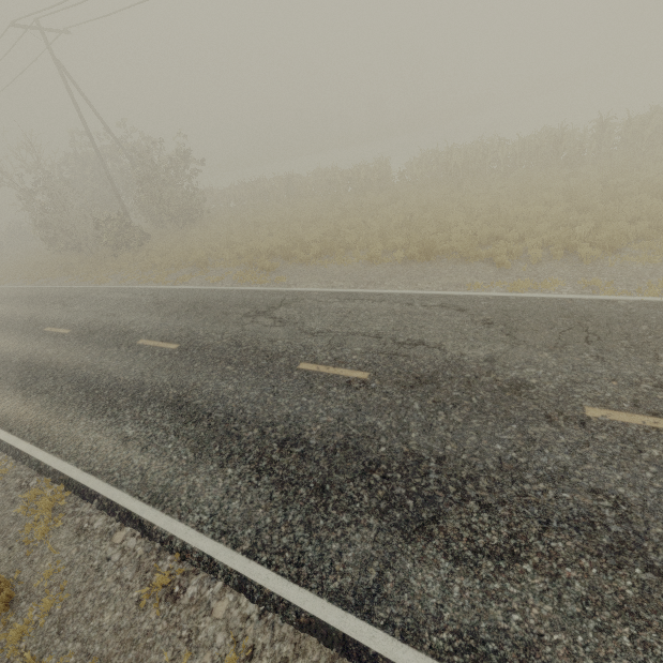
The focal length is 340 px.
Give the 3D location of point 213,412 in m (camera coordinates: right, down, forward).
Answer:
(-2.36, 1.63, 6.89)

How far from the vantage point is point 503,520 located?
408 cm

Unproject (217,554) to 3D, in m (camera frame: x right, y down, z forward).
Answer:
(-1.52, 2.99, 4.61)

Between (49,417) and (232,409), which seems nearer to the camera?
(232,409)

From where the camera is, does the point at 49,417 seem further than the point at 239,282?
No

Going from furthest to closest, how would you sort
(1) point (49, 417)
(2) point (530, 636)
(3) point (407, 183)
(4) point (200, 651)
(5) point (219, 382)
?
(3) point (407, 183) > (1) point (49, 417) > (5) point (219, 382) > (4) point (200, 651) > (2) point (530, 636)

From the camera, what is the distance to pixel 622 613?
10.5 ft

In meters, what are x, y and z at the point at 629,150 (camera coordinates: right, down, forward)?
(13.17, -8.01, 15.06)

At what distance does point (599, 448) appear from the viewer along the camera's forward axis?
14.7 ft

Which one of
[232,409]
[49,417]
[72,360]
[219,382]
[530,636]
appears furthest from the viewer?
[72,360]

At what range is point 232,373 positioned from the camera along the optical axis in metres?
7.85

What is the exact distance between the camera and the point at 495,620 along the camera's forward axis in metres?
3.39

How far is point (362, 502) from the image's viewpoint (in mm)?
4670

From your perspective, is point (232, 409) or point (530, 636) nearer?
point (530, 636)

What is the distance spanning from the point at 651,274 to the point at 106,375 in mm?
13629

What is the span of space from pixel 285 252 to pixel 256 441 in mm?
9661

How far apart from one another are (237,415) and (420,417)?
347 centimetres

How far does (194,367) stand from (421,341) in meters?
5.44

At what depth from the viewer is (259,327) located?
9.42m

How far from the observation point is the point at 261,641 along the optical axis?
3.83m
